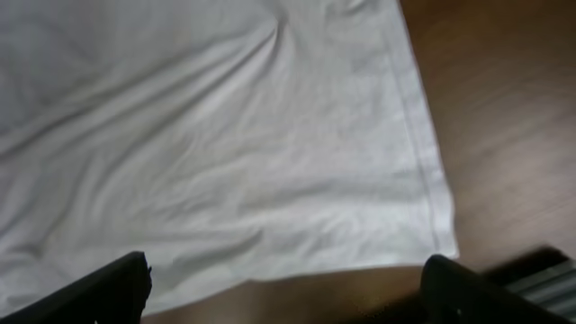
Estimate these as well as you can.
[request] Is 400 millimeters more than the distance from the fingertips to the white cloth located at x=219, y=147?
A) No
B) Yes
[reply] B) Yes
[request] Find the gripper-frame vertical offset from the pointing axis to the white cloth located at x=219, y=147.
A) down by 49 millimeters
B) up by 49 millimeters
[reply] A) down by 49 millimeters
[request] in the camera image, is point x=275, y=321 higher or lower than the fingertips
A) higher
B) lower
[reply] B) lower
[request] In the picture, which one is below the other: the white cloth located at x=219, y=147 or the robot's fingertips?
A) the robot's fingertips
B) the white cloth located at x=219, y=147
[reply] A) the robot's fingertips
